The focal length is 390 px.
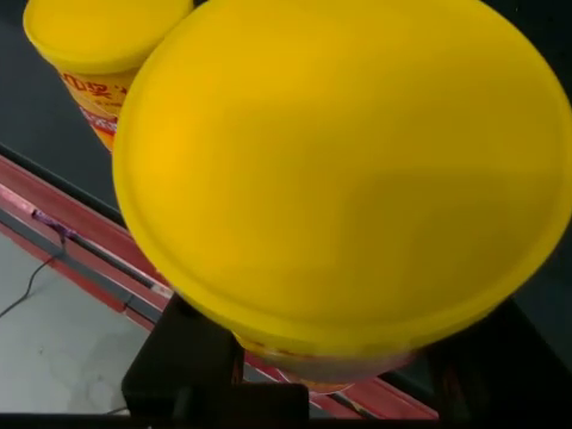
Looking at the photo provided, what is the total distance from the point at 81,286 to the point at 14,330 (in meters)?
0.262

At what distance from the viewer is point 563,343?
0.290 meters

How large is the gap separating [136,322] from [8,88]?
85.5cm

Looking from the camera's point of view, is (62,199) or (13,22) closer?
(62,199)

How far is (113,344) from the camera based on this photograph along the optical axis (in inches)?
46.39

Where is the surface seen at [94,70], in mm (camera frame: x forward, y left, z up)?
(138, 67, 50)

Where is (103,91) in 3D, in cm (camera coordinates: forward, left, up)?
(15.3, 7.1, 4.8)

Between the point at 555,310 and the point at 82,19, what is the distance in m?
0.360

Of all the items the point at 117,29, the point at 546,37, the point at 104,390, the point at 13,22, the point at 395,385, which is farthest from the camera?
the point at 104,390

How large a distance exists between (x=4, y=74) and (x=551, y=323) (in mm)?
597

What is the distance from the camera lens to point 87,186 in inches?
14.38

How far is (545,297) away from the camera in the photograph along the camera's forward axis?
30.9cm

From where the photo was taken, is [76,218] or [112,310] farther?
[112,310]

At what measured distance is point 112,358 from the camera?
116.3 cm

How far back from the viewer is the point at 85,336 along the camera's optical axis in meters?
1.198

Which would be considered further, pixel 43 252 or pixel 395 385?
pixel 43 252

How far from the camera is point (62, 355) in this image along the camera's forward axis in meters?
1.183

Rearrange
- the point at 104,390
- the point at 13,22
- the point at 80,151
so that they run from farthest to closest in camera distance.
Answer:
the point at 104,390 > the point at 13,22 > the point at 80,151

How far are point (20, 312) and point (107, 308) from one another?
0.931 ft

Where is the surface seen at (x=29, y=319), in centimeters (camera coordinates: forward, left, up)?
(123.8, 80.2, -33.0)

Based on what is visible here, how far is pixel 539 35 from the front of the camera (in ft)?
1.077

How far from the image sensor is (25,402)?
114.3 centimetres

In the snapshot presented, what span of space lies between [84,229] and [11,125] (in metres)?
0.152
